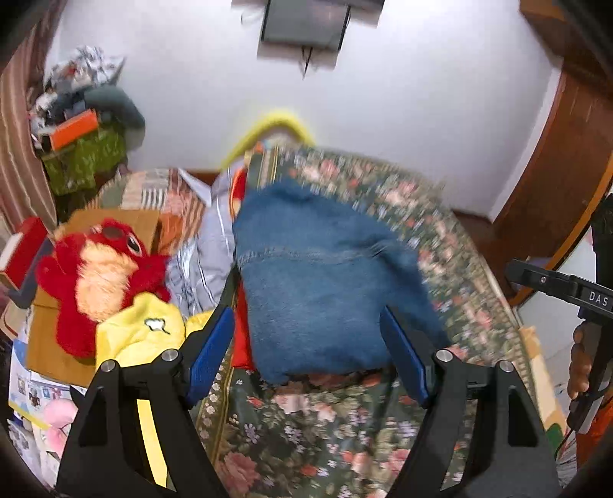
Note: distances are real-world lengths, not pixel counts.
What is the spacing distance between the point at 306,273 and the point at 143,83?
143.0 centimetres

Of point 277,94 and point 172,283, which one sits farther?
point 277,94

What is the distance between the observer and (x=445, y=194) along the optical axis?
1.679 m

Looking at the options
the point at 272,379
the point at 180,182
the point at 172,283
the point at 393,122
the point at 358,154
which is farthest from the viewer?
the point at 358,154

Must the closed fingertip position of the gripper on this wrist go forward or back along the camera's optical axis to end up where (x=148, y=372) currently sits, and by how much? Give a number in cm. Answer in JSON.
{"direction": "back", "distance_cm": 6.7}

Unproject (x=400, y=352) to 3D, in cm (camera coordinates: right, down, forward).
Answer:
(4.2, 4.7, 9.2)

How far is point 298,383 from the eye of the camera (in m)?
0.322

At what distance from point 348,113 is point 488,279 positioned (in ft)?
3.627

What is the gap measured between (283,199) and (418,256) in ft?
1.185

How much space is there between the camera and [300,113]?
3.793 ft

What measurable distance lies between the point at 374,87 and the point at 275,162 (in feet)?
3.243

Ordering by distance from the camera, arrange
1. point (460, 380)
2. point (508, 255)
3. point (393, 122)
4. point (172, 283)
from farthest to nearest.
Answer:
point (508, 255), point (393, 122), point (172, 283), point (460, 380)

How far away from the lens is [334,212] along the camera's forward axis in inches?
13.68

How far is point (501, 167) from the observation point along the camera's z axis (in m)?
1.469

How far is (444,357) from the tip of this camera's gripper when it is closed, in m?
0.080

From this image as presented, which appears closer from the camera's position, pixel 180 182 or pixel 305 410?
pixel 305 410

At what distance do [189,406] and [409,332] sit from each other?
3.76 inches

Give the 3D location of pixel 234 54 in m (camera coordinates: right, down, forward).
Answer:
(-0.366, -0.976, 0.851)

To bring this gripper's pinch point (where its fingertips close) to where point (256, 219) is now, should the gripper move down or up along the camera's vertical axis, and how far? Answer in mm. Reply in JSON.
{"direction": "up", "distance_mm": 75}

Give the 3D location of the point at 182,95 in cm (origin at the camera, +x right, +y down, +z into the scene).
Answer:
(-68.0, -83.3, 95.8)

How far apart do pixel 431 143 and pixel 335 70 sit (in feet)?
2.663

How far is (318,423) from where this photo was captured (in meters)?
0.271

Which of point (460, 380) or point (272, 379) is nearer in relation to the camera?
point (460, 380)

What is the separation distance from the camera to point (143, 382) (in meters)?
0.060

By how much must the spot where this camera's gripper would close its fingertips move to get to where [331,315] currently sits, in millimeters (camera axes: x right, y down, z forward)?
(27, 37, 113)

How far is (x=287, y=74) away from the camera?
0.977 m

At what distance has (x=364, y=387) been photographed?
0.321m
